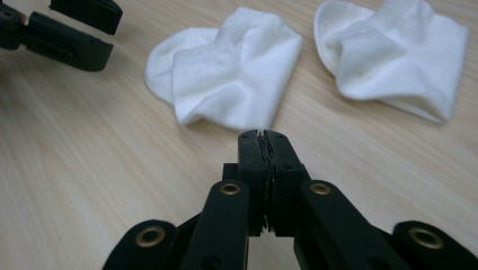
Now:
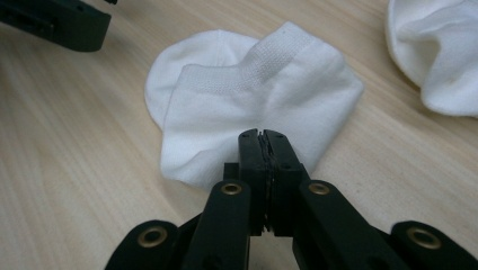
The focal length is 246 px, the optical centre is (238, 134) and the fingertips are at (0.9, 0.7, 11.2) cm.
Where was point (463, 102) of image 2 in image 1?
[370, 90]
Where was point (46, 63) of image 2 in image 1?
[47, 77]
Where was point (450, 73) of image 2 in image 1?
[355, 68]
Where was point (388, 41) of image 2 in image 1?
[316, 46]
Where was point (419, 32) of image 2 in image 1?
[337, 39]
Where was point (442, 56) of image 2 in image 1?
[345, 55]
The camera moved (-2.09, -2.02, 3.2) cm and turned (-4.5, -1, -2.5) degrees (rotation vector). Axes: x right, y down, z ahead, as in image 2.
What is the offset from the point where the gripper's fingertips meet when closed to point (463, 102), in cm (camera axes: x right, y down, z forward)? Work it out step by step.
Match in image 1: (370, 90)
Lens distortion: small
Without the rotation = (370, 90) rotated by (4.5, 1, 2.5) degrees = (380, 75)
Shift in x = 380 - 463 = -83 px
Pixels from centre = 380 - 238 = 142 px
Depth = (focal length * move right - pixels from centre * move ahead) / shift = (246 * (-2.09) - 142 * 3.2) / (-83) = (-514.14 - 454.4) / (-83) = -968.54 / (-83) = 11.7 cm
Right of the camera = (x - centre x) * depth / focal length = (463 - 238) * 11.7 / 246 = 10.7 cm
Down from the camera = (y - centre y) * depth / focal length = (102 - 134) * 11.7 / 246 = -1.5 cm
From the fingertips = (right, down, depth) - fingertips = (10.7, -1.5, 11.7) - (0.9, 0.7, 11.2) = (9.8, -2.2, 0.5) cm
Between the fingers? no
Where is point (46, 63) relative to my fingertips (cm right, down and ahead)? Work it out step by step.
Match in image 1: (47, 77)
Lens distortion: small
Without the rotation = (47, 77) rotated by (4.5, 1, 2.5) degrees = (53, 49)
Shift in y = 49 - 63 = -14 px
Pixels from centre = 49 - 134 = -85 px
Depth = (focal length * move down - pixels from centre * move ahead) / shift = (246 * (-2.02) - (-85) * 3.2) / (-14) = (-496.92 - (-272)) / (-14) = -224.92 / (-14) = 16.1 cm
Right of the camera = (x - centre x) * depth / focal length = (46 - 238) * 16.1 / 246 = -12.6 cm
Down from the camera = (y - centre y) * depth / focal length = (63 - 134) * 16.1 / 246 = -4.6 cm
From the fingertips = (right, down, depth) - fingertips = (-12.6, -4.6, 16.1) - (0.9, 0.7, 11.2) = (-13.5, -5.3, 4.9) cm
Between the fingers? no
